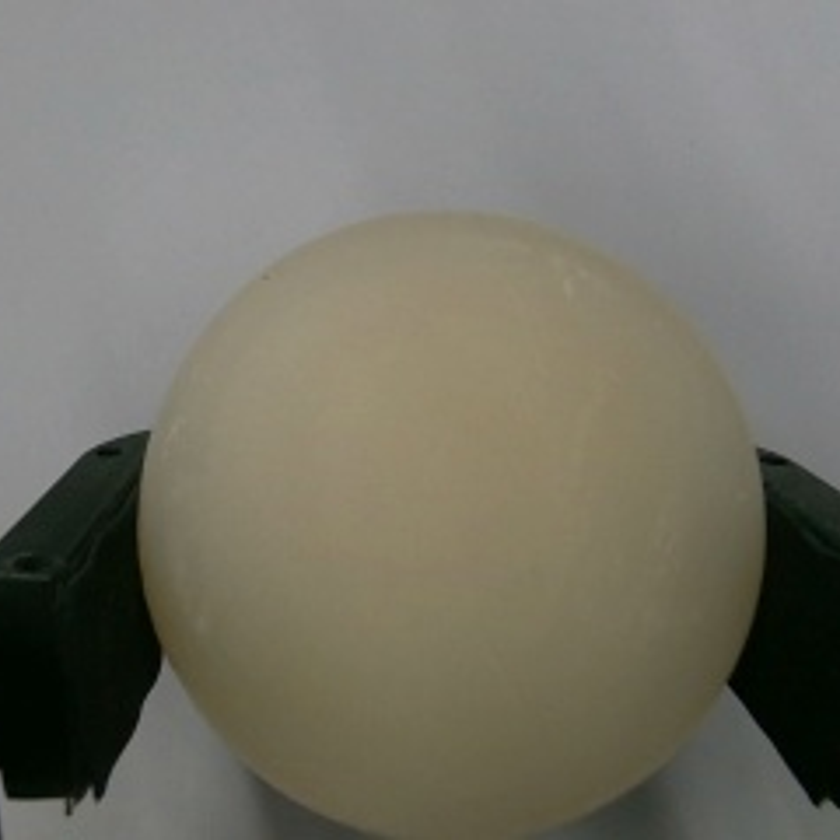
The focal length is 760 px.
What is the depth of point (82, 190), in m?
0.13
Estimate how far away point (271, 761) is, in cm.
6.9
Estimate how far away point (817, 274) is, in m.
0.12
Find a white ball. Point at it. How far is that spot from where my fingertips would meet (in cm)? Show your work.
Where the fingertips would meet: pixel (412, 463), depth ≈ 11.2 cm
White ball: pixel (453, 519), depth ≈ 6.5 cm
Ahead = object depth − fingertip depth = 6.5 − 11.2 = -4.7 cm
Right of the fingertips ≈ 0.0 cm
Down from the fingertips ≈ 0.2 cm
Straight-line distance = √(ahead² + right² + down²) = √((-4.7)² + 0.0² + 0.2²) = 4.7 cm
